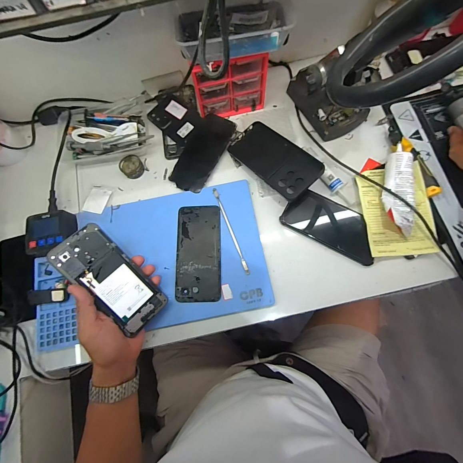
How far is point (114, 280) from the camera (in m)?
0.369
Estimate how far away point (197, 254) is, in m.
0.432
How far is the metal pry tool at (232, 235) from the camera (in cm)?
43.9
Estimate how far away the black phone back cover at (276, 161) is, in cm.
44.7
